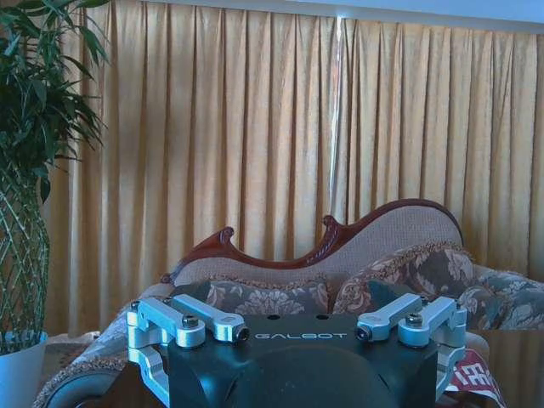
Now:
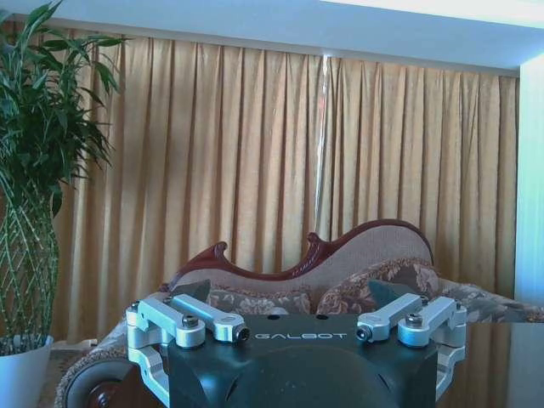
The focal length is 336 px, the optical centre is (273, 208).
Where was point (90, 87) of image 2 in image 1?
[79, 60]
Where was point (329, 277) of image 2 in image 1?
[348, 264]
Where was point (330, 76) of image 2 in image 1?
[344, 41]
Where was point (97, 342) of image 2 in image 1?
[99, 335]
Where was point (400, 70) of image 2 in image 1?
[423, 31]
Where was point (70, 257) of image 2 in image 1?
[67, 245]
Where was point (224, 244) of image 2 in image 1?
[231, 230]
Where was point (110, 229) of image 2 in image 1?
[108, 216]
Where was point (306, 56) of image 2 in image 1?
[317, 18]
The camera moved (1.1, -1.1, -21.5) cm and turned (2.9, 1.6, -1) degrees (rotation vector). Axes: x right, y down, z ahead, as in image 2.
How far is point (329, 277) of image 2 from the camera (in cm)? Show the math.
In image 1: (348, 264)
Lens distortion: small
With the camera's turn undone = (348, 264) rotated by (-2.9, -1.6, 1) degrees = (338, 282)
Disparity in x = 338 − 329 = 9 px, too small to triangulate
Depth by eye ≈ 202.8 cm
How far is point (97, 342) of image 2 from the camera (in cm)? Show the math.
In image 1: (99, 335)
Lens distortion: small
With the camera's turn undone = (99, 335) rotated by (-2.9, -1.6, 1) degrees = (81, 354)
Disparity in x = 81 − 97 = -16 px
Pixels from centre = 81 − 273 = -192 px
Depth = (focal length × move right − pixels from centre × move ahead) ÷ disparity = (336 × 1.1 − (-192) × (-21.5)) ÷ (-16) = (369.6 − 4128) ÷ (-16) = -3758.4 ÷ (-16) = 234.9 cm
